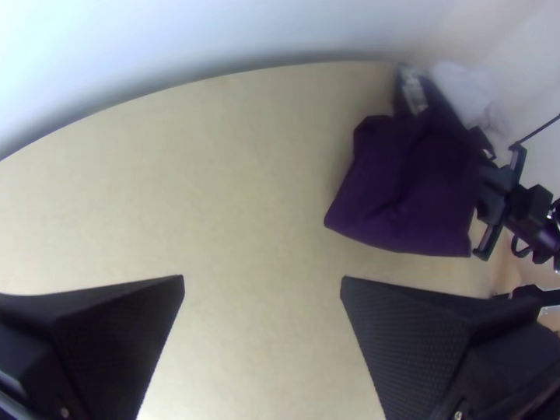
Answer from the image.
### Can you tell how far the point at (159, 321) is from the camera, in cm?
around 8.1 cm

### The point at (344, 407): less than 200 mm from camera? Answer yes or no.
no

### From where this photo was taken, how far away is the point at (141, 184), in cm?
around 30.9 cm

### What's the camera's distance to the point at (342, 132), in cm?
around 44.9 cm

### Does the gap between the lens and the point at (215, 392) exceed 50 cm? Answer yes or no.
no

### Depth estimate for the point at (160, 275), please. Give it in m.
around 0.283 m

